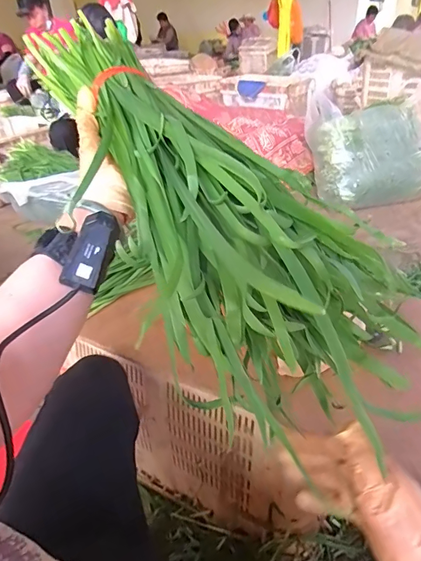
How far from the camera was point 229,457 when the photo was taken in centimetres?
69.0

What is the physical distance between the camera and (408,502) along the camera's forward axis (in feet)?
0.88

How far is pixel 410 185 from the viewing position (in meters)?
2.02

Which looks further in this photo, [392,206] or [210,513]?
[392,206]

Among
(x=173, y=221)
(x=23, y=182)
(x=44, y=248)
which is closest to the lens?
(x=173, y=221)

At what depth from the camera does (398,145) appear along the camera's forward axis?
200.6 cm

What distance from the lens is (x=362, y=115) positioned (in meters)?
2.00

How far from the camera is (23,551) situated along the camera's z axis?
250 mm

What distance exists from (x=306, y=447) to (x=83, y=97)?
0.42 metres

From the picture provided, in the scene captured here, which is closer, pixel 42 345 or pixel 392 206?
pixel 42 345

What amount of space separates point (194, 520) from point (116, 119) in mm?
775

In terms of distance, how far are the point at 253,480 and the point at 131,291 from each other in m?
0.44

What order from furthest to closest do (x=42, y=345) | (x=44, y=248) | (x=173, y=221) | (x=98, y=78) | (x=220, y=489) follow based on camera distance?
(x=220, y=489) > (x=98, y=78) > (x=44, y=248) > (x=42, y=345) > (x=173, y=221)

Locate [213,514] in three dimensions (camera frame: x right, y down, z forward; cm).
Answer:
(0.8, 48.1, 81.2)

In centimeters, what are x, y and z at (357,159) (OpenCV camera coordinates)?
(74.8, -61.3, 195.1)

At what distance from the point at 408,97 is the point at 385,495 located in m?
2.41

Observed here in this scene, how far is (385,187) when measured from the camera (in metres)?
1.99

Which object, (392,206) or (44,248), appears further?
(392,206)

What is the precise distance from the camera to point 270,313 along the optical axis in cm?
28.1

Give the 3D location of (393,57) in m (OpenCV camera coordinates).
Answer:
(1.053, -1.285, 2.199)

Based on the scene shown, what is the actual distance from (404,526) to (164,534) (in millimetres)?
673

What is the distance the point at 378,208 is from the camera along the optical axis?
2.15 m

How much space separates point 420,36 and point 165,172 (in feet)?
8.21
